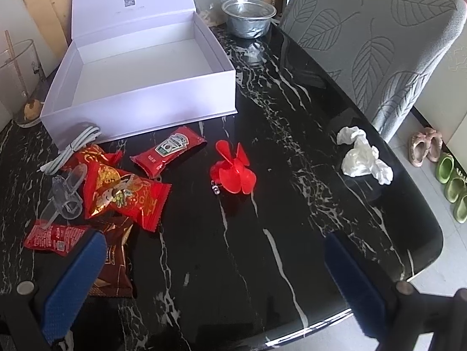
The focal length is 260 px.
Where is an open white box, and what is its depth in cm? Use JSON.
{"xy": [148, 108], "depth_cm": 27.5}
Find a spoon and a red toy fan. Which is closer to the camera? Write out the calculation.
Spoon: pixel (15, 64), depth ~ 24.7 cm
Red toy fan: pixel (231, 173), depth ~ 22.3 cm
Depths: 22.3 < 24.7
Closer to the camera: red toy fan
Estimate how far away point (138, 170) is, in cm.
26.2
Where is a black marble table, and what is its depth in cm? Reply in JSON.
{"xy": [258, 243], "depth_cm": 20.8}
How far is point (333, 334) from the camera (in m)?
0.683
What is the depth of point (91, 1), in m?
0.387
